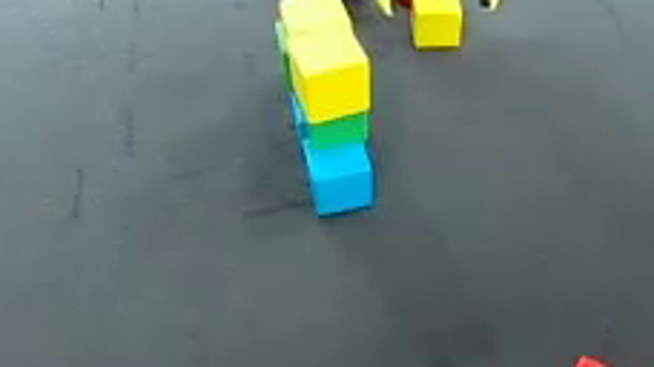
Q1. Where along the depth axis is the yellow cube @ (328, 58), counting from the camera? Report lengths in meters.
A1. It's 0.261 meters away.

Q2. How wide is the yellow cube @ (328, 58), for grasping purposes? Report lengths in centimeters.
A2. Around 3.4 centimeters across.

